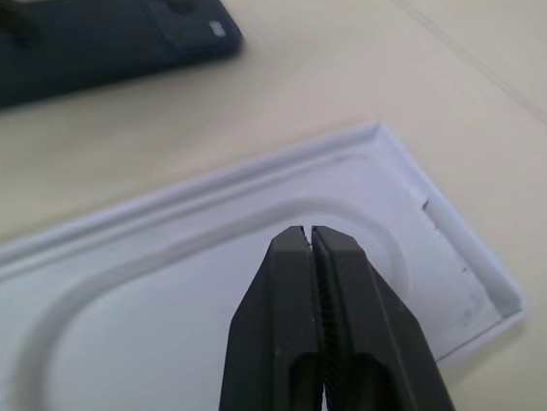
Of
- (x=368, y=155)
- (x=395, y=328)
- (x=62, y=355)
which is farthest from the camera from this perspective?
(x=368, y=155)

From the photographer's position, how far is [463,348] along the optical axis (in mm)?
121

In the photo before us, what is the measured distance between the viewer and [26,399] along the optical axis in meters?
0.103

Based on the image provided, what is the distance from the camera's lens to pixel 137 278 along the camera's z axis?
127mm

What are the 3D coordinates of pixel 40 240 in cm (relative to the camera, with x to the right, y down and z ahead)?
(-7.8, 1.2, 12.7)

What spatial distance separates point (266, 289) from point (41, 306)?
0.295ft

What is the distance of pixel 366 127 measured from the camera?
173 millimetres

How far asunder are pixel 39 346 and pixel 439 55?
0.238 metres

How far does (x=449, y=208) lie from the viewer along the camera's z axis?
0.144m

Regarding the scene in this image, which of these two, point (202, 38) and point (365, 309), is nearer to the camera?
point (365, 309)

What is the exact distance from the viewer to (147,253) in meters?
0.127

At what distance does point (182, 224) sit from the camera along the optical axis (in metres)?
0.137

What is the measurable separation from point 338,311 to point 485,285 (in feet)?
0.310

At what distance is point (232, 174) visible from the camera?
0.151 m

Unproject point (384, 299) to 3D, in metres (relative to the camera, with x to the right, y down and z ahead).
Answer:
(0.020, 0.017, 0.067)

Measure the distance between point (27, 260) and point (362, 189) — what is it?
0.123m

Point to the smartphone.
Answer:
(95, 39)

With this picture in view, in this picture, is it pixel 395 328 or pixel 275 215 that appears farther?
pixel 275 215
